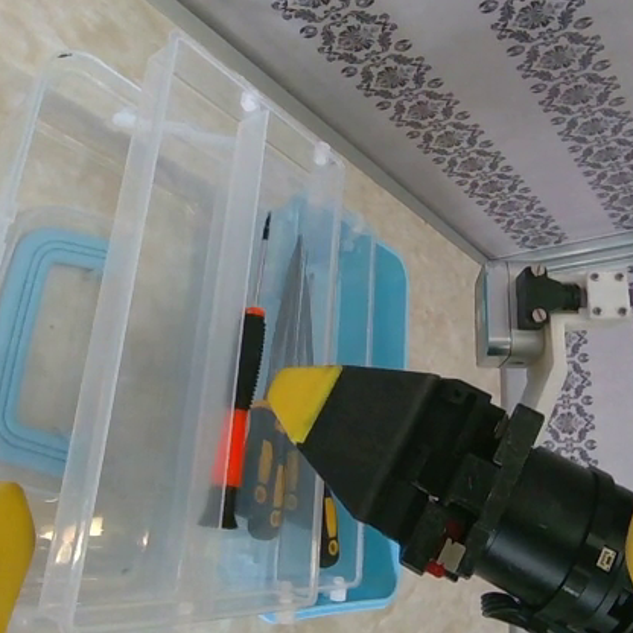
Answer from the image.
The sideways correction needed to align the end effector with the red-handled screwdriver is 4.2 centimetres left.
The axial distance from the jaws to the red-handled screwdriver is 12.6 centimetres.
